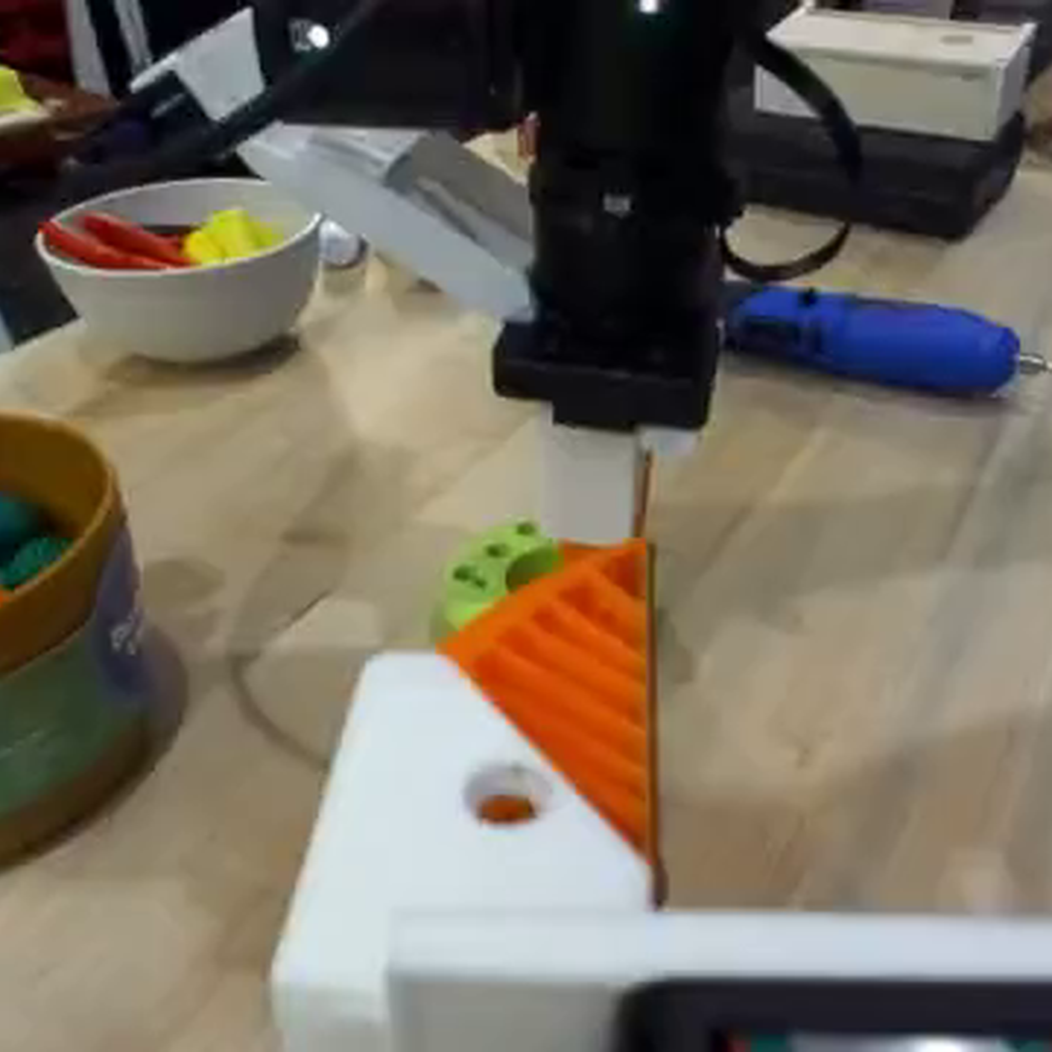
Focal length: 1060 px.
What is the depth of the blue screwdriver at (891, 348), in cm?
56.1
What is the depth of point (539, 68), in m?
0.280
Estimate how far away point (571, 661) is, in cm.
16.7
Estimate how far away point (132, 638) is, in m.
0.350
